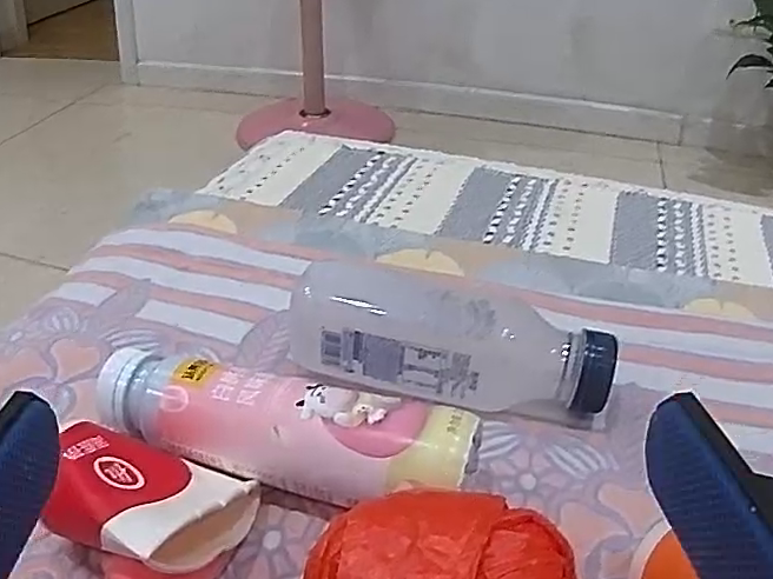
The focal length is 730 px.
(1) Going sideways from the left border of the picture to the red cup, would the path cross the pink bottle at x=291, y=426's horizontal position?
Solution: no
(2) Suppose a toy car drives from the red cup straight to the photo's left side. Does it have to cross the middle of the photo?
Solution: no
